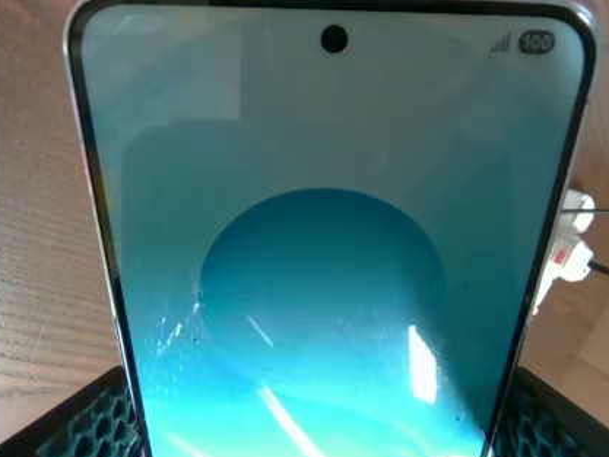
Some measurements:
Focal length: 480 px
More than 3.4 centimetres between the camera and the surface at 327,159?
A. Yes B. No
A. Yes
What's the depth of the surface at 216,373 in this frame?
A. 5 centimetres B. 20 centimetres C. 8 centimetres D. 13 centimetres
C. 8 centimetres
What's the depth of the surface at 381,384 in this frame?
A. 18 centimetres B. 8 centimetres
B. 8 centimetres
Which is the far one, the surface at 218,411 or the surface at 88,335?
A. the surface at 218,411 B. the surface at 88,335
B. the surface at 88,335
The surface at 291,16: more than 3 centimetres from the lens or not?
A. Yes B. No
A. Yes
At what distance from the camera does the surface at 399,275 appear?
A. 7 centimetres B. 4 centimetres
A. 7 centimetres
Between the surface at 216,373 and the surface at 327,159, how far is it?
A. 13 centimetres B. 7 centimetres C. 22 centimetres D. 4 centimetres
D. 4 centimetres
